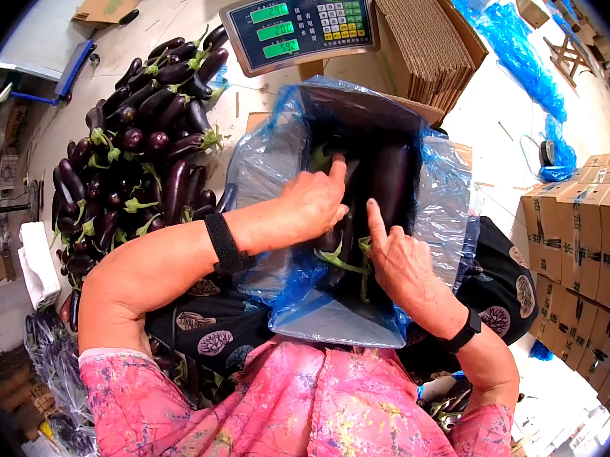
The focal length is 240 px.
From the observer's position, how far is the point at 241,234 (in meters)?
0.21

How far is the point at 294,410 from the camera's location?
0.18 metres

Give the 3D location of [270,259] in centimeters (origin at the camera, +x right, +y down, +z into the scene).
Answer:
(-5.1, 4.6, 34.0)

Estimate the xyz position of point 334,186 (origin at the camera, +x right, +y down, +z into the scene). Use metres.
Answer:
(0.036, -0.052, 0.284)

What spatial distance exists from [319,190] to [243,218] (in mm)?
97

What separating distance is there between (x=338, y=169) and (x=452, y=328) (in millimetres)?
256

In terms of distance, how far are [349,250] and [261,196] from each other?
16.8 centimetres

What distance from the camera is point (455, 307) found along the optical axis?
0.777 feet

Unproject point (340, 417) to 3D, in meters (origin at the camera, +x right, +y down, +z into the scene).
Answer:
(0.036, 0.192, 0.179)

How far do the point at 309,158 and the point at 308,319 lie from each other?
23.6cm

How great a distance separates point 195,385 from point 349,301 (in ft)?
2.40

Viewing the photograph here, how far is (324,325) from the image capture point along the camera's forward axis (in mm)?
287

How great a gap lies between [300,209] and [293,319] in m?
0.15

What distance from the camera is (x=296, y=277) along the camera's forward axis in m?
0.38

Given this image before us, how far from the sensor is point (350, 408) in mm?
191

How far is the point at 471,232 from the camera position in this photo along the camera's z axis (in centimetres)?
29.3

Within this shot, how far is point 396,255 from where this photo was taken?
269 mm

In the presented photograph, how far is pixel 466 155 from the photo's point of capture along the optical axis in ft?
0.93
